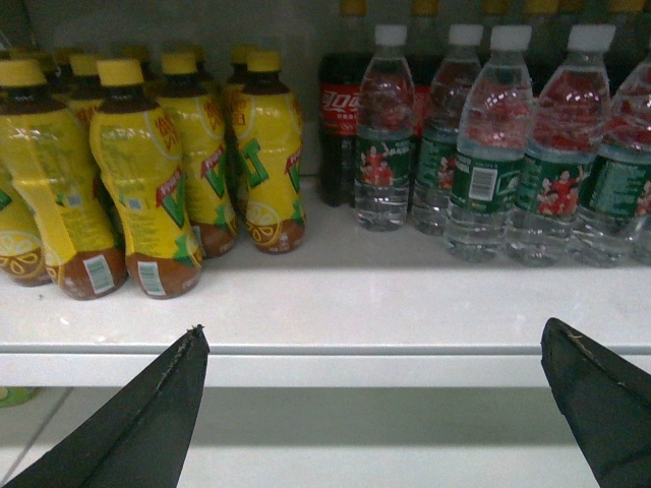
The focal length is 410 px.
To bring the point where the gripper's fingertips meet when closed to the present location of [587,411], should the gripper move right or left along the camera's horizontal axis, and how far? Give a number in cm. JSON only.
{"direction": "right", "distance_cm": 4.5}

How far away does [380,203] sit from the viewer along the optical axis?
48.0 centimetres

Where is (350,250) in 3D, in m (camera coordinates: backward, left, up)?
(-0.465, -0.018, 0.005)

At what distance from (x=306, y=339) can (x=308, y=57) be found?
39.1cm

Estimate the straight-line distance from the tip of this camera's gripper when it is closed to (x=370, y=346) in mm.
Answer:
243

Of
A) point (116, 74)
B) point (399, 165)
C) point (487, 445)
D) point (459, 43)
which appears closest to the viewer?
point (116, 74)

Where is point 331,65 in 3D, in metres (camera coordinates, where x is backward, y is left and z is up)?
(-0.472, 0.004, 0.220)

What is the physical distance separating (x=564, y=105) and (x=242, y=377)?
0.36 meters

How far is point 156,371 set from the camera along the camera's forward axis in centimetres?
8.1

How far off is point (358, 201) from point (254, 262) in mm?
146

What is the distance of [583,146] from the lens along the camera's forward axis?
36.2 centimetres

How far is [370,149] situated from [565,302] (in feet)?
0.81

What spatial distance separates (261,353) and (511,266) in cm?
27.4

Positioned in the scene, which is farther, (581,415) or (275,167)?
(275,167)

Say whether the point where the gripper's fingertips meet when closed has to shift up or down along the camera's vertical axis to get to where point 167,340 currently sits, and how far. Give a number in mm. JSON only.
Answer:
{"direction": "down", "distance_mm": 49}

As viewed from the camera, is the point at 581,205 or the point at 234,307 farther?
the point at 581,205

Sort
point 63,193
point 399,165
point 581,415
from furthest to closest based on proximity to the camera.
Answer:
point 399,165 > point 63,193 > point 581,415

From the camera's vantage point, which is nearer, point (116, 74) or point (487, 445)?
point (116, 74)

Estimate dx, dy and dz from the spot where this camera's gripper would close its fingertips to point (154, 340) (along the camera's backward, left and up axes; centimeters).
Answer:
(-23.8, 15.9, -4.9)

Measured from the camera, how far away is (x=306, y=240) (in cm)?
48.3

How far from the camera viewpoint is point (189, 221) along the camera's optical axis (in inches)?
16.36

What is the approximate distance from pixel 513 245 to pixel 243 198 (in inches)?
11.62

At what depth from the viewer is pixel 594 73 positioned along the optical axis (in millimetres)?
347

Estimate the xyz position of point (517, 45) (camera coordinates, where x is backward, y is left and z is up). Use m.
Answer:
(-0.348, -0.157, 0.181)

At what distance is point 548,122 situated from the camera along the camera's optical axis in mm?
365

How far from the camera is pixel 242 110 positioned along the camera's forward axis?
0.37 m

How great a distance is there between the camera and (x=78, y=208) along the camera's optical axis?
1.130ft
